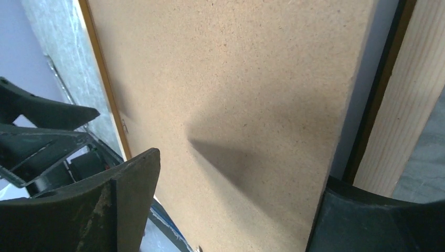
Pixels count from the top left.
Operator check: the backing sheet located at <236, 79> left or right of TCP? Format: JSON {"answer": "right"}
